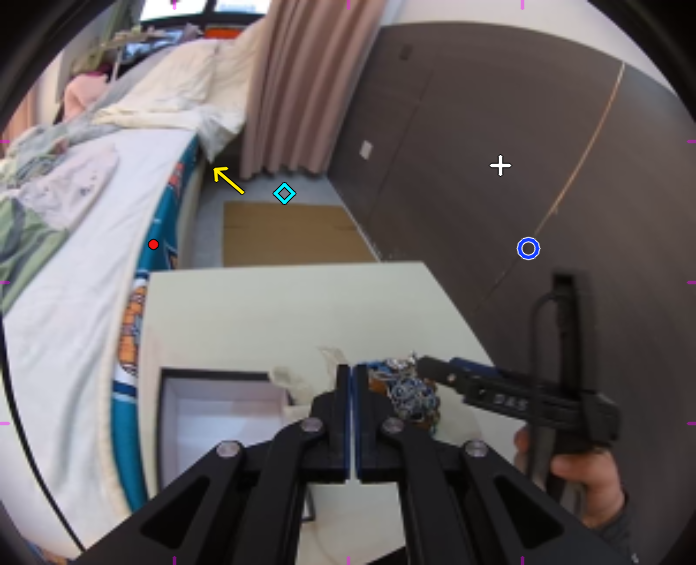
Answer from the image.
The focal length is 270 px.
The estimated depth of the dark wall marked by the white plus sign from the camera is 63.8 centimeters.
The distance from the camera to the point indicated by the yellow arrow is 137.5 centimeters.
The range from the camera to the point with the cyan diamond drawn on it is 143.7 centimeters.
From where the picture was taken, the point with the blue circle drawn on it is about 60.3 centimeters away.
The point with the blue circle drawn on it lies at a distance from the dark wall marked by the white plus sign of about 27.1 centimeters.
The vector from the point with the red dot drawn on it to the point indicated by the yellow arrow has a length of 139.0 centimeters.
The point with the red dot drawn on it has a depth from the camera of 32.7 centimeters.
